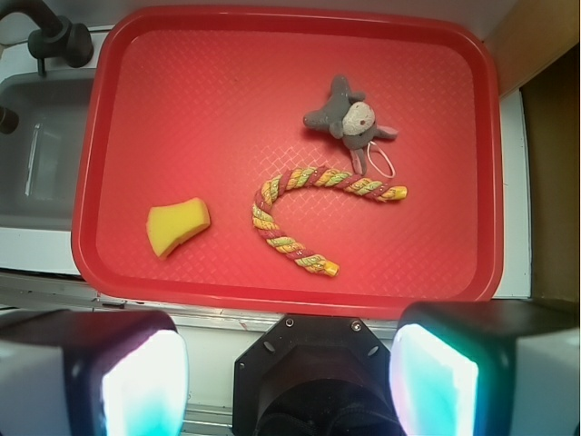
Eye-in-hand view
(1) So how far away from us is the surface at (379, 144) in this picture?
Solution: It's 0.316 m away.
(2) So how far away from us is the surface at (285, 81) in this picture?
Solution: It's 0.326 m away.
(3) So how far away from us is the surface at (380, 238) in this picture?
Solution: It's 0.309 m away.
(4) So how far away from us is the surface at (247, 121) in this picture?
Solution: It's 0.323 m away.
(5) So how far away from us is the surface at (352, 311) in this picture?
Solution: It's 0.284 m away.
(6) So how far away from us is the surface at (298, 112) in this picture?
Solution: It's 0.323 m away.
